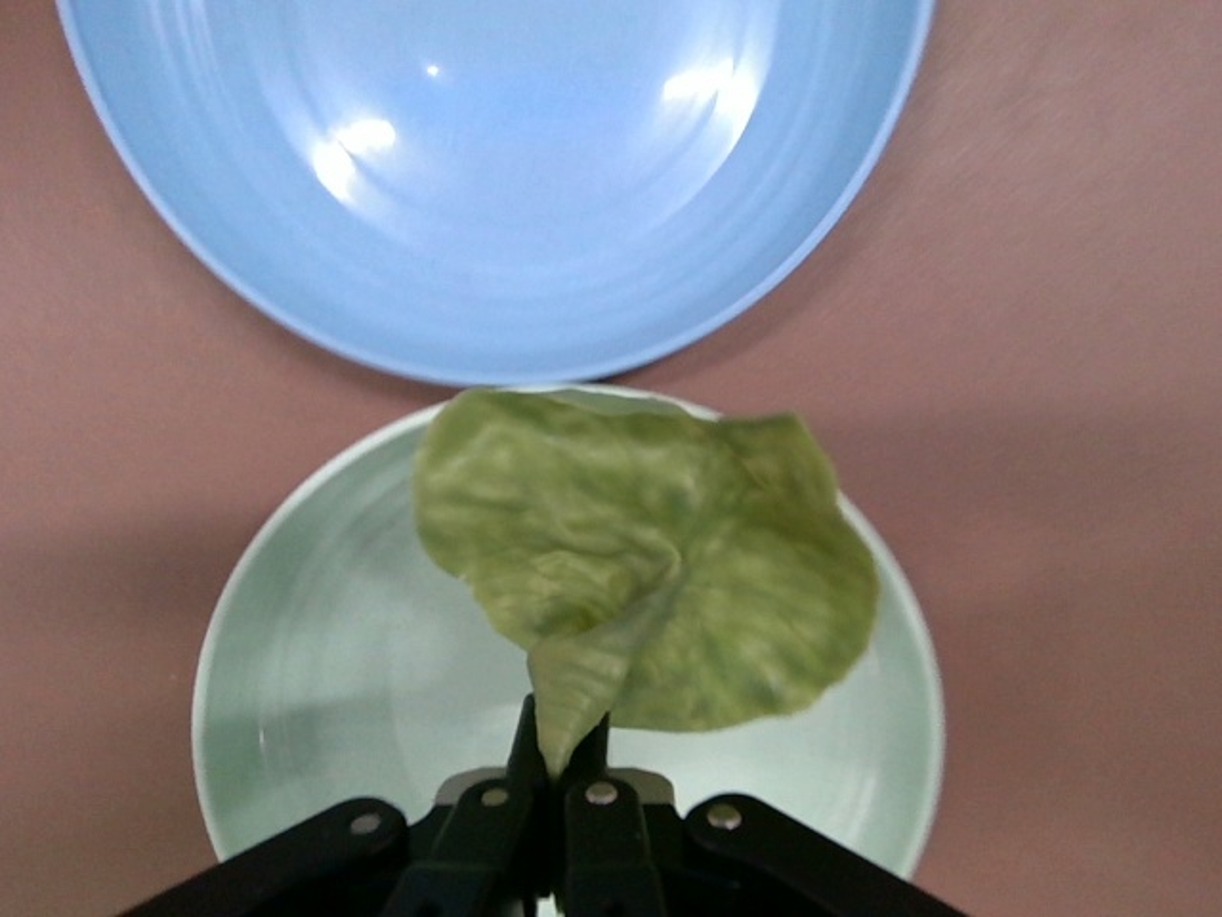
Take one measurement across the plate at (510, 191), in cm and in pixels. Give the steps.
True size ≈ 16.9 cm
Endpoints: (146, 191), (856, 191)
Size in the image = 856 − 146 = 710 px
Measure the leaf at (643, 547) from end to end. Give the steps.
True size ≈ 7.7 cm
Endpoints: (473, 592), (837, 498)
Size in the image = √((837 − 473)² + (592 − 498)²) = 376 px
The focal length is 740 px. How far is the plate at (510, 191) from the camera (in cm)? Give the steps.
Depth = focal length × true size / size in the image = 740 × 16.9 / 710 = 17.6 cm
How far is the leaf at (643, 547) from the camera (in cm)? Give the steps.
Depth = focal length × true size / size in the image = 740 × 7.7 / 376 = 15.2 cm
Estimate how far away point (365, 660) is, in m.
0.208
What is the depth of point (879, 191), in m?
0.197
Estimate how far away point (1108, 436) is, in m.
0.208
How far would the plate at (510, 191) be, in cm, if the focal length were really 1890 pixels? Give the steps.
Depth = focal length × true size / size in the image = 1890 × 16.9 / 710 = 45.0 cm
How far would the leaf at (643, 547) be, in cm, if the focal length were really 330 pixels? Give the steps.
Depth = focal length × true size / size in the image = 330 × 7.7 / 376 = 6.8 cm
